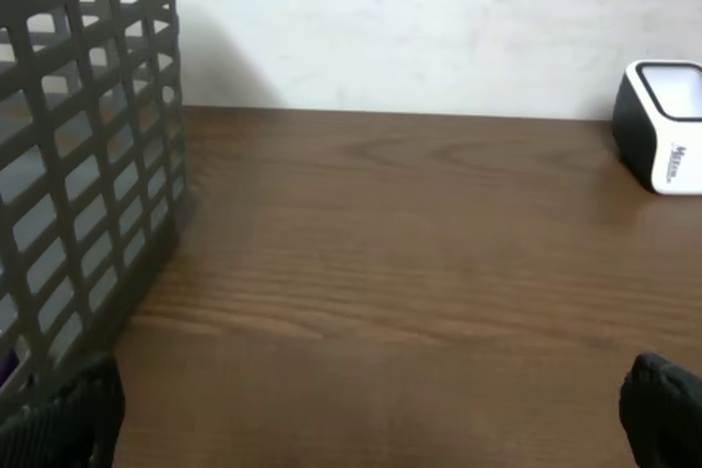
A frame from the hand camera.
The straight-line distance between the gripper tips and the tall grey plastic basket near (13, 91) is 0.174 m.
